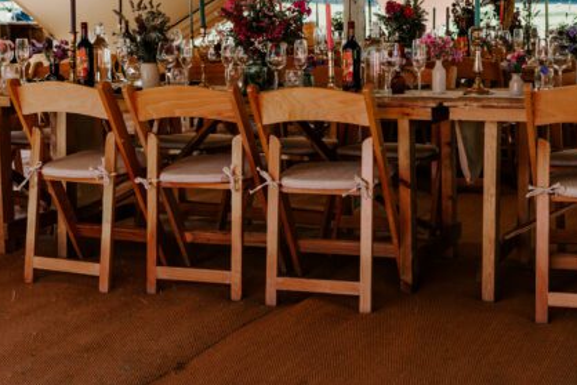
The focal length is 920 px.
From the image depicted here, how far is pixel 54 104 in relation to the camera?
3793mm

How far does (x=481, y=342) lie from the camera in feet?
10.2

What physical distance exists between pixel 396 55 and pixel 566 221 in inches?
53.2

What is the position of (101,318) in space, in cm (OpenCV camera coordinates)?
(-67, 45, 356)

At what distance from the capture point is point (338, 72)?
437 centimetres

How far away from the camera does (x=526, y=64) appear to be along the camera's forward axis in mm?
3966

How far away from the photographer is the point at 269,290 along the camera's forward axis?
3.58m

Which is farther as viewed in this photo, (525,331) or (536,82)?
(536,82)

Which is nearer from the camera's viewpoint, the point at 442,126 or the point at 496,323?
the point at 496,323

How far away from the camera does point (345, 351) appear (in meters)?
3.08

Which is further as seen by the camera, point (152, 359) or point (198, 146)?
point (198, 146)

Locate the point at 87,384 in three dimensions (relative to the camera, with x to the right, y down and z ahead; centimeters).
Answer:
(-59, 56, 294)

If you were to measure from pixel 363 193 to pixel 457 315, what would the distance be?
0.56m

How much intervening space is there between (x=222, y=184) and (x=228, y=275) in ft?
1.15

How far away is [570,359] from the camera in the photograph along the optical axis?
2.91 m

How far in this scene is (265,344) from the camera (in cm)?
318

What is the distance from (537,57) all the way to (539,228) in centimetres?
101

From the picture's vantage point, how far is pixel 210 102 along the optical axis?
346 cm

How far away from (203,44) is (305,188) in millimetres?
2461

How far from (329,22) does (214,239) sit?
242 centimetres

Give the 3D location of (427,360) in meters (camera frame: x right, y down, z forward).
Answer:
(0.44, 0.53, 2.96)
